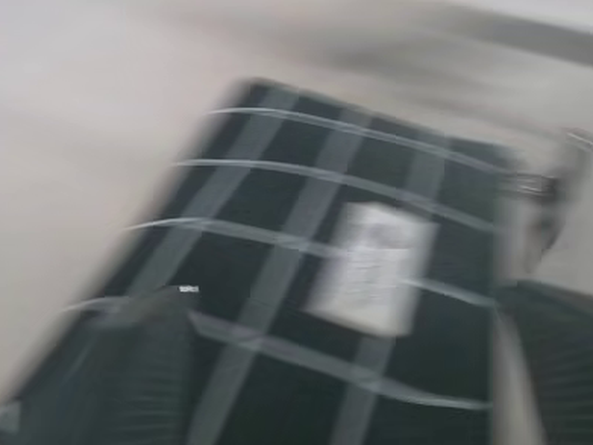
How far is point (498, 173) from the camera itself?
25.4 cm

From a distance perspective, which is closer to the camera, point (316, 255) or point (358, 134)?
point (316, 255)

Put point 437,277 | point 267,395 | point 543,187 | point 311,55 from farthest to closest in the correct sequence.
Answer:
point 311,55 > point 543,187 > point 437,277 > point 267,395

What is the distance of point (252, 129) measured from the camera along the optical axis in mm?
261

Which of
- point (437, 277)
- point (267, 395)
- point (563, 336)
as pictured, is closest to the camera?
point (563, 336)

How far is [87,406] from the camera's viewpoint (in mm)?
63

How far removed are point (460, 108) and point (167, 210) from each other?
0.168 m

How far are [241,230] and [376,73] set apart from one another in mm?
169

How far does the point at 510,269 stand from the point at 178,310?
0.145 m

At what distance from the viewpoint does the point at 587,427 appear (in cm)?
7.2

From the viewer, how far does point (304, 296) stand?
18.5cm

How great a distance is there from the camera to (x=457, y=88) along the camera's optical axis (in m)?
0.332

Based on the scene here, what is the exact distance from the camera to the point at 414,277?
19.7cm

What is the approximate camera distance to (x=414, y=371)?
0.543 feet

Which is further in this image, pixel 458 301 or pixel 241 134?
pixel 241 134

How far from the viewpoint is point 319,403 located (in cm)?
15.4

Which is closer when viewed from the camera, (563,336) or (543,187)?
(563,336)

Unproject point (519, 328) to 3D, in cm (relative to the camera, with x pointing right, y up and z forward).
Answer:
(3.7, -1.8, 9.8)

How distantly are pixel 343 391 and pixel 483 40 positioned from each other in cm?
30.3

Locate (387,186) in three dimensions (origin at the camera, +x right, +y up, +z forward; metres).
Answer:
(0.035, 0.014, 0.236)

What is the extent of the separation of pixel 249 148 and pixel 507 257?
11.0 centimetres

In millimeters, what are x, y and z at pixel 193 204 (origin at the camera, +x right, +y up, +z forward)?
(-38, 6, 221)

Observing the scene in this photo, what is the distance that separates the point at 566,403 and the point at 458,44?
342mm
